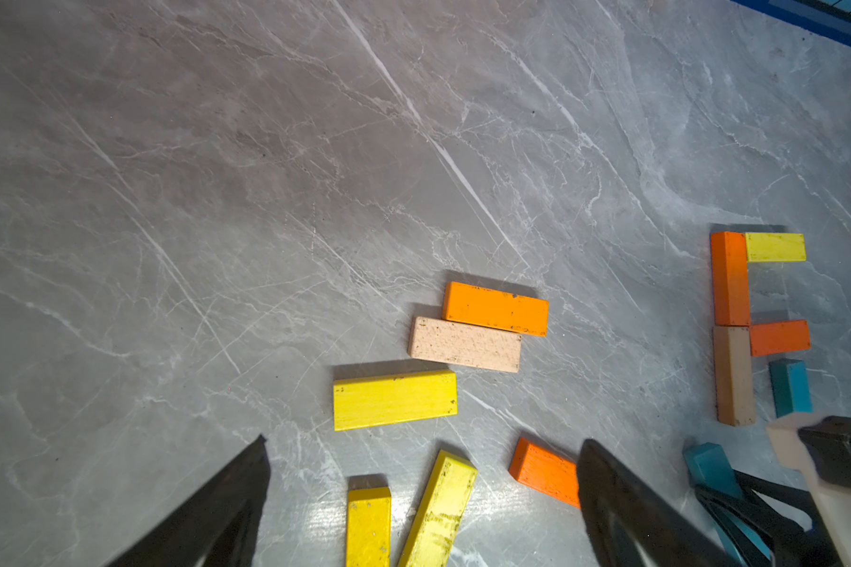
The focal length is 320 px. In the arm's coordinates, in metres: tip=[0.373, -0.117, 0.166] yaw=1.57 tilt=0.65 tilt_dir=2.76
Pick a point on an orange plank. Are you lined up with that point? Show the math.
Orange plank: at (475, 305)
Spot straight below the gripper: (376, 380)
Offset right in the image ≈ 0.075 m
Offset up in the image ≈ 0.049 m
Image right, in the arm's axes = (cos(yaw), sin(yaw)) = (cos(1.57), sin(1.57)) = (0.001, 1.000)
Image up, in the arm's axes = (-sin(yaw), cos(yaw)) = (-1.000, 0.001)
Move = offset right * image right + offset up * image up = 0.075 * (0.001, 1.000) + 0.049 * (-1.000, 0.001) = (-0.049, 0.075) m
Goal = tip + move = (0.373, -0.117) + (-0.049, 0.075) = (0.324, -0.042) m
Length of the move = sqrt((-0.049)^2 + 0.075^2) = 0.090 m
Lined up (within 0.02 m)? 0.090 >= 0.02, so no
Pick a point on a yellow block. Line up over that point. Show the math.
Yellow block: at (450, 487)
Spot straight below the gripper: (376, 380)
Offset right in the image ≈ 0.054 m
Offset up in the image ≈ -0.073 m
Image right, in the arm's axes = (cos(yaw), sin(yaw)) = (cos(1.57), sin(1.57)) = (0.001, 1.000)
Image up, in the arm's axes = (-sin(yaw), cos(yaw)) = (-1.000, 0.001)
Move = offset right * image right + offset up * image up = 0.054 * (0.001, 1.000) + (-0.073) * (-1.000, 0.001) = (0.073, 0.054) m
Goal = tip + move = (0.373, -0.117) + (0.073, 0.054) = (0.446, -0.063) m
Length of the move = sqrt(0.073^2 + 0.054^2) = 0.091 m
Lined up before the move (within 0.02 m)? 0.091 >= 0.02, so no
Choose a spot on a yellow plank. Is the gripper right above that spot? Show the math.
Yellow plank: at (368, 542)
Spot straight below the gripper: (376, 380)
Offset right in the image ≈ -0.004 m
Offset up in the image ≈ -0.099 m
Image right, in the arm's axes = (cos(yaw), sin(yaw)) = (cos(1.57), sin(1.57)) = (0.001, 1.000)
Image up, in the arm's axes = (-sin(yaw), cos(yaw)) = (-1.000, 0.001)
Move = offset right * image right + offset up * image up = -0.004 * (0.001, 1.000) + (-0.099) * (-1.000, 0.001) = (0.099, -0.004) m
Goal = tip + move = (0.373, -0.117) + (0.099, -0.004) = (0.472, -0.121) m
Length of the move = sqrt(0.099^2 + (-0.004)^2) = 0.099 m
Lined up (within 0.02 m)? 0.099 >= 0.02, so no
